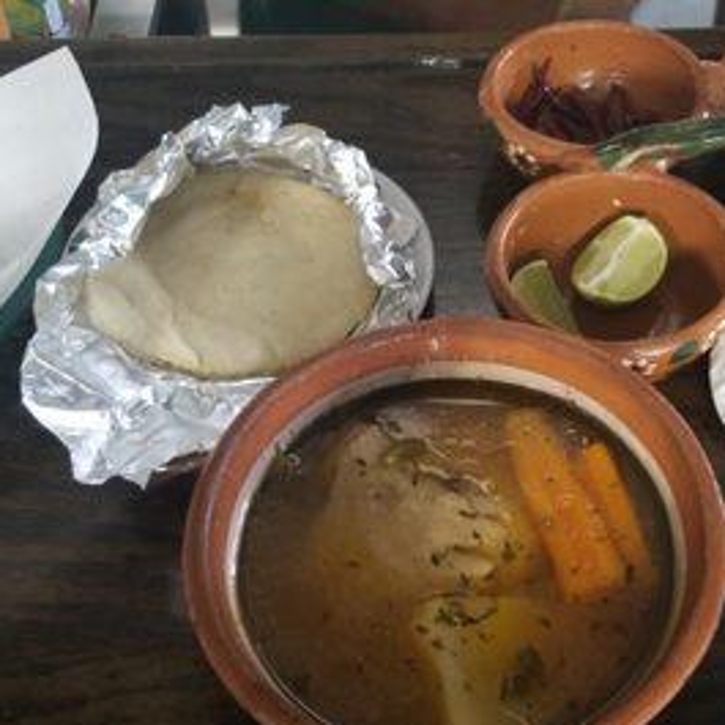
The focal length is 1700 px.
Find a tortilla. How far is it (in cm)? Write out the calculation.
Position in the image: (236, 277)
Edge pixels: (86, 307), (359, 253)
Span in pixels = √((359 − 86)² + (307 − 253)²) = 278 px
Actual span ≈ 12.1 cm
Distance from the camera = focal length × actual span ÷ span in pixels = 1700 × 12.1 ÷ 278 = 74.0 cm
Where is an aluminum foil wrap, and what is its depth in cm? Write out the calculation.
Position in the image: (170, 400)
Edge pixels: (45, 422), (357, 149)
Span in pixels = √((357 − 45)² + (422 − 149)²) = 415 px
Actual span ≈ 17.2 cm
Distance from the camera = focal length × actual span ÷ span in pixels = 1700 × 17.2 ÷ 415 = 70.5 cm
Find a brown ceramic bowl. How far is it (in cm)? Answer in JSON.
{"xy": [677, 294], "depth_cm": 77.5}
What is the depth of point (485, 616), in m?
0.615
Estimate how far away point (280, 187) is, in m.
0.775
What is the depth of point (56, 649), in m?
0.656
